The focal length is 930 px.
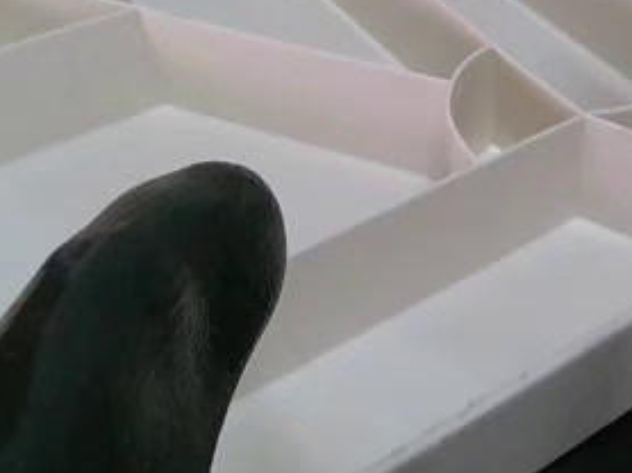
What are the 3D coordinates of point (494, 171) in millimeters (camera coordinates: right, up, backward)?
(36, 13, -183)

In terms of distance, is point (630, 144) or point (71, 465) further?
point (630, 144)

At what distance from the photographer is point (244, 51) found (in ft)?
0.78

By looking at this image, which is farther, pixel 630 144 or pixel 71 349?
pixel 630 144

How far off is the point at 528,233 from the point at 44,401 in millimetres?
143

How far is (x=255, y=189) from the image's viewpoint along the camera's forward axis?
0.10 meters

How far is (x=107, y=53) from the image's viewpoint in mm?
248

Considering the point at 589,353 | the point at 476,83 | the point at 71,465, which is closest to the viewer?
the point at 71,465

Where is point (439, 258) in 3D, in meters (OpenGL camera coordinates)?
(0.025, -0.004, -0.186)

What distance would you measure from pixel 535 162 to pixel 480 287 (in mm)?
28

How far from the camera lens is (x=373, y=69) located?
21.9 centimetres

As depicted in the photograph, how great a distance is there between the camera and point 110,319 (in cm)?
7.3

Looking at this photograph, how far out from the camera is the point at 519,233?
0.19 metres

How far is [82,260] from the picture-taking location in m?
0.08

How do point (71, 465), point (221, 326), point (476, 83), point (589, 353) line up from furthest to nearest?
point (476, 83), point (589, 353), point (221, 326), point (71, 465)

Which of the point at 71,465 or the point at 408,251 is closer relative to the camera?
the point at 71,465

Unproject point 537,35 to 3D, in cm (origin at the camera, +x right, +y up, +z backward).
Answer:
(6.5, 5.9, -26.1)

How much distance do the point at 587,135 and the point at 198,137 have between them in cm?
10.5

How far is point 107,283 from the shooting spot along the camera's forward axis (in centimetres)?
7.6

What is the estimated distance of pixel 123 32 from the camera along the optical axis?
24.8cm

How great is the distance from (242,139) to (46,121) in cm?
5.1
